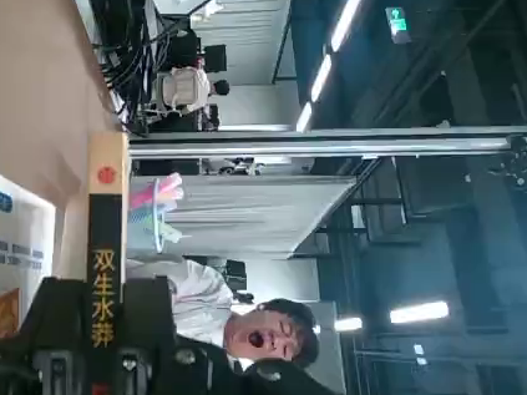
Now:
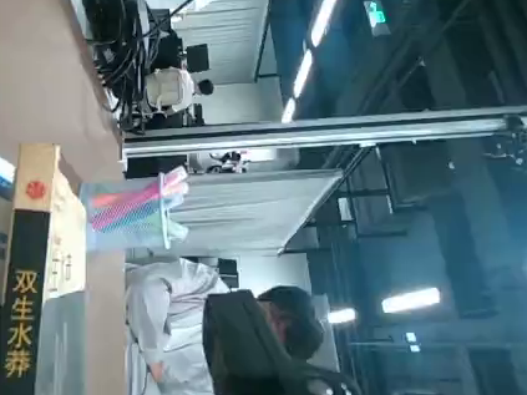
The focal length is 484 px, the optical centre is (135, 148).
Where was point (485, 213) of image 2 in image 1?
[500, 229]
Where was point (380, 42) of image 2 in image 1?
[401, 51]
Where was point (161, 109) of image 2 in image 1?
[176, 108]
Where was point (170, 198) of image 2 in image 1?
[163, 203]
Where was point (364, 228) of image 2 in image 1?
[376, 237]
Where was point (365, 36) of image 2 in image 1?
[386, 43]
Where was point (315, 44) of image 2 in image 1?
[335, 49]
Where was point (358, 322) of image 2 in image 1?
[365, 331]
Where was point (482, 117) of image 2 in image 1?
[487, 136]
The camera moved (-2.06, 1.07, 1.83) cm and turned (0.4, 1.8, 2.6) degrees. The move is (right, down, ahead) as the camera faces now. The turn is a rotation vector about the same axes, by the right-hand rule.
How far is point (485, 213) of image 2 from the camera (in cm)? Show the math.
Match in image 1: (500, 229)
Lens distortion: small
Without the rotation = (500, 229) rotated by (-0.4, -1.8, -2.6) degrees = (480, 215)
Shift in x = 480 - 485 = -5 px, too small to triangulate
Depth by eye ≈ 348.6 cm
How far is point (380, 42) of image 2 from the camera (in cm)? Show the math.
Match in image 1: (401, 51)
Lens distortion: small
Without the rotation = (401, 51) rotated by (-0.4, -1.8, -2.6) degrees = (377, 45)
Shift in x = 377 - 380 = -3 px, too small to triangulate
Depth by eye ≈ 464.0 cm
